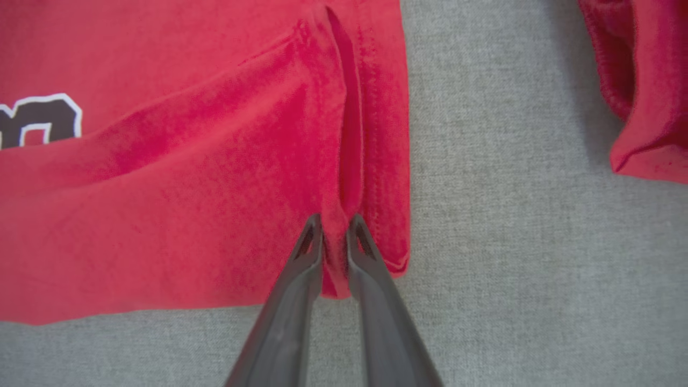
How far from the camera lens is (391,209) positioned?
0.101 meters

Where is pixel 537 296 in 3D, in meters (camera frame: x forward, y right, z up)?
(0.098, 0.074, -0.040)

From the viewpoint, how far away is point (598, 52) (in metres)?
0.093

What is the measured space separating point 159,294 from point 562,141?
0.172m

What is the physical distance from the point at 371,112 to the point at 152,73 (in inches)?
3.70

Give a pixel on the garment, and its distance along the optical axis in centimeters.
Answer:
[188,204], 10.4 centimeters

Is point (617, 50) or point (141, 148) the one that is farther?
point (141, 148)

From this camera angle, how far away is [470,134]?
0.332 ft

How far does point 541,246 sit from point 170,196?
14.6cm

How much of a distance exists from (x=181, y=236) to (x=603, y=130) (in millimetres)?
172

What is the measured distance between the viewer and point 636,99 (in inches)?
2.91

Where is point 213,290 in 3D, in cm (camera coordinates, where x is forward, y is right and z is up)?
(10.4, -5.2, -3.9)

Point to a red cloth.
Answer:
(644, 80)

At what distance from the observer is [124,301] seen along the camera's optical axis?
106mm

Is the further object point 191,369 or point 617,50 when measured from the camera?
point 191,369

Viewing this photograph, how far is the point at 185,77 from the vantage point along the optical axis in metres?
0.107

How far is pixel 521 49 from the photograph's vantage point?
0.335 feet

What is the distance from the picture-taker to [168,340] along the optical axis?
10.8 cm
